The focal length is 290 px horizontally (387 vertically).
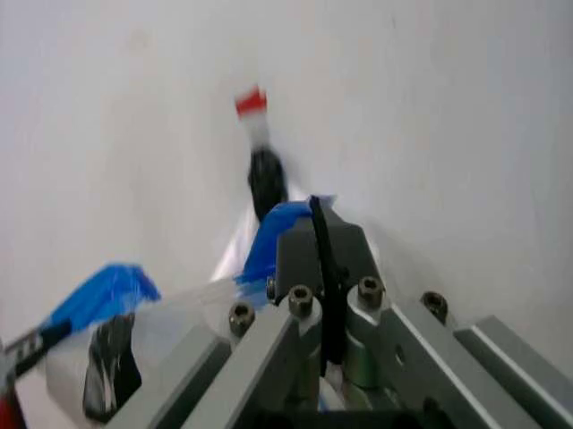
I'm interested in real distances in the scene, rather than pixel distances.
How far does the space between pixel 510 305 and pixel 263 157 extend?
15.53 inches

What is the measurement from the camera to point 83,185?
60.1 centimetres

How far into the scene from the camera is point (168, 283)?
559 millimetres

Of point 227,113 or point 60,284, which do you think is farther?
point 60,284

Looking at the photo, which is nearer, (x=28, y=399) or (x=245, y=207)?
(x=245, y=207)

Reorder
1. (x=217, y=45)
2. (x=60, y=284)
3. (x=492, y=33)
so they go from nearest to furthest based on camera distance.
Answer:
(x=492, y=33) → (x=217, y=45) → (x=60, y=284)

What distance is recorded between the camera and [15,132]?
2.134 ft

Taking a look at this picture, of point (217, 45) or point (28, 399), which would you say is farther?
point (28, 399)

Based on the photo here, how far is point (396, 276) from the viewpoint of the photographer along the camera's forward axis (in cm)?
44.0

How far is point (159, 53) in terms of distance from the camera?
0.53 meters

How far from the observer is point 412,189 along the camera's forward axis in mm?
435

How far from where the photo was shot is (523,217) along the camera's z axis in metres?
0.39

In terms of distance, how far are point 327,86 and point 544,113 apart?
0.29m

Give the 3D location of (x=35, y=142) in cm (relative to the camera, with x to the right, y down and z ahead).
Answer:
(-54.8, -12.3, 63.2)

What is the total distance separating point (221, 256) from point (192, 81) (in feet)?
0.79

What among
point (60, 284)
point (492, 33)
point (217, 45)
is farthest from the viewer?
point (60, 284)

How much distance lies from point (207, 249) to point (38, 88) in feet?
1.57

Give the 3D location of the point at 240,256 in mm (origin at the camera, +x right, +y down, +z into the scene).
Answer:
(-74, 50, 499)

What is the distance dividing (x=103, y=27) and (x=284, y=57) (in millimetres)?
381

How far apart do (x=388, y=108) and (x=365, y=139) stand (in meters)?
0.05

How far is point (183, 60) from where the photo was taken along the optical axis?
52.1 cm

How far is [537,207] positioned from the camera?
0.39m

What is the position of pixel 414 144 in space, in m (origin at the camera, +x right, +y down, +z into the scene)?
(0.194, -0.081, 0.427)
